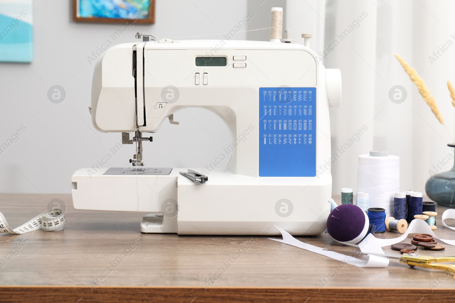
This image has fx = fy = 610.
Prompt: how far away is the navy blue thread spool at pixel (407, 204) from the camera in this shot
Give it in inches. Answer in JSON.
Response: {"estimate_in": 36.7}

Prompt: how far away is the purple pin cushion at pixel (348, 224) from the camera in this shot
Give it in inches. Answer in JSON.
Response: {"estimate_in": 32.4}

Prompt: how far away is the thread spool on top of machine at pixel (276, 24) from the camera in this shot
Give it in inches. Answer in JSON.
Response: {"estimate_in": 37.1}

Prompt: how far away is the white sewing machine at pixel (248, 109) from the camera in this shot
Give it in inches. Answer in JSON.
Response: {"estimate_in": 35.5}

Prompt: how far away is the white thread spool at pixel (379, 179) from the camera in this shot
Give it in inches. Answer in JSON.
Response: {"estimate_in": 36.3}

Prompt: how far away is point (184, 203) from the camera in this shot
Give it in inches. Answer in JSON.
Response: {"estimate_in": 34.2}

